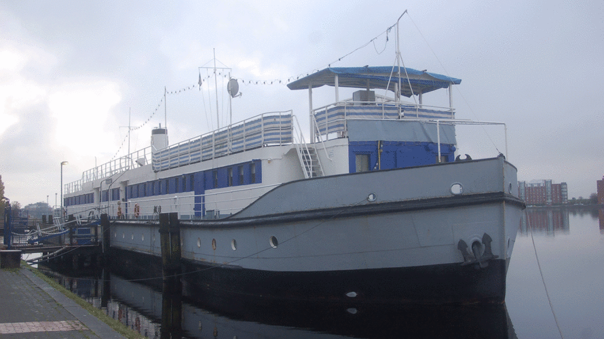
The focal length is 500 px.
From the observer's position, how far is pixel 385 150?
12578 mm

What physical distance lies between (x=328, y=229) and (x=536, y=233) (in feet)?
112

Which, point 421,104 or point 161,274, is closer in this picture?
point 421,104

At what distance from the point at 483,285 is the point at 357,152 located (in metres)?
4.23

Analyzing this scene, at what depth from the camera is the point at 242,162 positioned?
14023mm

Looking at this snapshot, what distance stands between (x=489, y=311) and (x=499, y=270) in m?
1.07

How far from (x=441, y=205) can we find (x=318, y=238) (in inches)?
105

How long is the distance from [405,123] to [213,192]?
624 cm

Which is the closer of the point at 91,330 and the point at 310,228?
the point at 91,330

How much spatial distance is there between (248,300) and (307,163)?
374 centimetres

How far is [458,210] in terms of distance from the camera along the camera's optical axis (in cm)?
964

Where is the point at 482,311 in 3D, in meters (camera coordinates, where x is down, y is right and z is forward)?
(2.93, 3.72, 10.39)

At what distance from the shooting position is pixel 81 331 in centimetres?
773

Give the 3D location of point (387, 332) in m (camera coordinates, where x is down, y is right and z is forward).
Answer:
(3.21, 1.67, 9.92)

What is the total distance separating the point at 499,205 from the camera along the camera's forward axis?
9484 mm

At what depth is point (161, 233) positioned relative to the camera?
15258mm

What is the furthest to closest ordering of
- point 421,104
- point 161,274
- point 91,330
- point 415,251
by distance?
point 161,274 > point 421,104 > point 415,251 > point 91,330

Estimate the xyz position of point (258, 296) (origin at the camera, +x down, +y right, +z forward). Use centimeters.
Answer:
(309, -106, 1225)

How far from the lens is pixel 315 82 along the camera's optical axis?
14320mm

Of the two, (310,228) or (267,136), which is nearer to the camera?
(310,228)

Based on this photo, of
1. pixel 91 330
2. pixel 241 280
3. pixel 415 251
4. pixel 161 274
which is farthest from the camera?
pixel 161 274

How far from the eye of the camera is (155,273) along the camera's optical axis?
709 inches

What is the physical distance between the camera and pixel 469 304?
1020 centimetres
